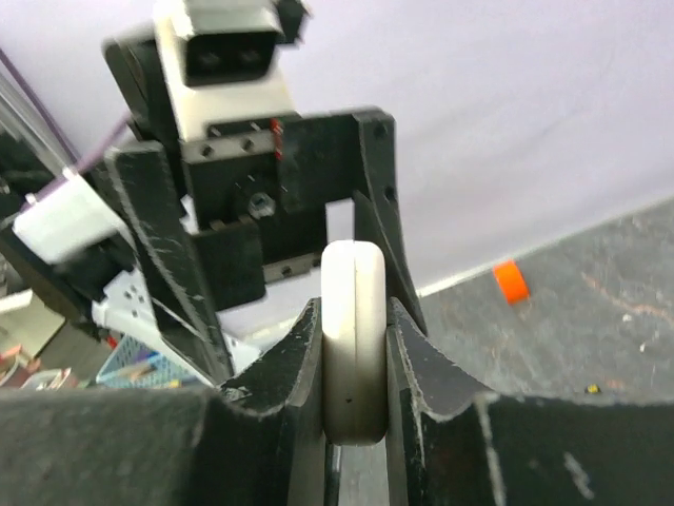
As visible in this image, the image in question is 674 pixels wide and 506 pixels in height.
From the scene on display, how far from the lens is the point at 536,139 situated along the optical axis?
0.68m

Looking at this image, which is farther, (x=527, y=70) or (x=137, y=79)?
(x=527, y=70)

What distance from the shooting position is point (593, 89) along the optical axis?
62.7cm

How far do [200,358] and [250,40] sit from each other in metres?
0.15

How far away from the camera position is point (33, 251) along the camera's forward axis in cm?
46.3

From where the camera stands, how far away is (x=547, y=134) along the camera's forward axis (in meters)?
0.67

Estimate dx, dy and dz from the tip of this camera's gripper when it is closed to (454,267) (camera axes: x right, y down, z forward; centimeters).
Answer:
(20.6, 0.8, 66.3)

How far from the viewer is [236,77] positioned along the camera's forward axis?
0.22 meters

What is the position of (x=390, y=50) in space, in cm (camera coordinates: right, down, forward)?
(7.4, -28.0, 62.5)

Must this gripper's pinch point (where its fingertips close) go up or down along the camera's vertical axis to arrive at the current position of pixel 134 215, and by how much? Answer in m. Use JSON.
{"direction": "up", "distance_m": 0.033}

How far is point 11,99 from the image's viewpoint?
0.69 m

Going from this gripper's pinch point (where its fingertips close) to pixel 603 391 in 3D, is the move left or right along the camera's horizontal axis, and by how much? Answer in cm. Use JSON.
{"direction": "right", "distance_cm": 27.7}

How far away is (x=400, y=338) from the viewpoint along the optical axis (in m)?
0.10

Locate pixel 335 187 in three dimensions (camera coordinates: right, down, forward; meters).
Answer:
(0.000, -0.036, 0.252)

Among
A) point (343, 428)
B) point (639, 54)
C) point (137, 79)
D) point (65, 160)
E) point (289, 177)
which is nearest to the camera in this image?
point (343, 428)

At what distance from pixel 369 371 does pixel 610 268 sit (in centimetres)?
59.4

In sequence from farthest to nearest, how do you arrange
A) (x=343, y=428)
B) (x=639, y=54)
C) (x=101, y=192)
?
(x=639, y=54)
(x=101, y=192)
(x=343, y=428)

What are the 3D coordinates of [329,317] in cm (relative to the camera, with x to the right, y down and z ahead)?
(-0.2, 1.6, 11.5)

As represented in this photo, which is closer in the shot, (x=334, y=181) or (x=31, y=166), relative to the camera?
(x=334, y=181)

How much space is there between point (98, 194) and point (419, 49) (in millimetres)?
456

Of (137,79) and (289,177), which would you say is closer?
(289,177)

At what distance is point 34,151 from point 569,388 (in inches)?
32.70

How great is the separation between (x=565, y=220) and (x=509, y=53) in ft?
0.97

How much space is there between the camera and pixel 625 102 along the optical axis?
63.4cm

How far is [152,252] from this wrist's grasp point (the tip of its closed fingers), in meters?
0.10

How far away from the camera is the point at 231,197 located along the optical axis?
243mm

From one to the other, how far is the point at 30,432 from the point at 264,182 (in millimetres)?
222
